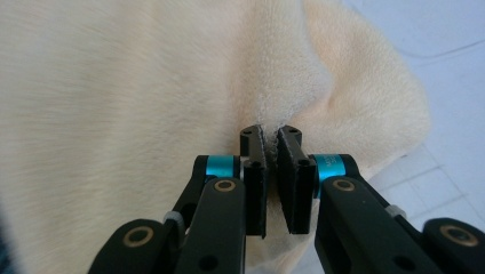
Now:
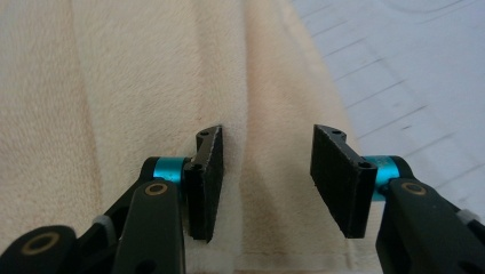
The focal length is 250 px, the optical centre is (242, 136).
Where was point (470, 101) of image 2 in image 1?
[456, 138]
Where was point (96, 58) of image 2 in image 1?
[128, 63]
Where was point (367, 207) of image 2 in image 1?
on the gripper
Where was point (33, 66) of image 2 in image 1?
[64, 64]
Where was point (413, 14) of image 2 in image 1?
[411, 59]
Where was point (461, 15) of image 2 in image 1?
[450, 66]
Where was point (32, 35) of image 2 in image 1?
[66, 35]
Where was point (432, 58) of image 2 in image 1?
[427, 99]
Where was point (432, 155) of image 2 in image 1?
[425, 182]
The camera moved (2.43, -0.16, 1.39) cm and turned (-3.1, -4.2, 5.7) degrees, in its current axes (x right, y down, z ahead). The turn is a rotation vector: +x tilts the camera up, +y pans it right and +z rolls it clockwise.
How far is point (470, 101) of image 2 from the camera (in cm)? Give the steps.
Match in image 1: (456, 138)
Lens distortion: small
Without the rotation = (456, 138) rotated by (3.1, 4.2, -5.7) degrees = (489, 100)
Shift in x = 489 - 470 = 19 px
Pixels from centre = 489 - 242 = 247 px
Depth = (focal length * move right - pixels from centre * move ahead) / shift = (250 * 2.43 - 247 * 1.39) / 19 = (607.5 - 343.33) / 19 = 264.17 / 19 = 13.9 cm
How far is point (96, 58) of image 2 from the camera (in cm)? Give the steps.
Match in image 1: (128, 63)
Lens distortion: small
Without the rotation = (128, 63) rotated by (3.1, 4.2, -5.7) degrees = (141, 61)
Shift in x = 141 - 96 = 45 px
Pixels from centre = 141 - 242 = -101 px
Depth = (focal length * move right - pixels from centre * move ahead) / shift = (250 * 2.43 - (-101) * 1.39) / 45 = (607.5 - (-140.39)) / 45 = 747.89 / 45 = 16.6 cm
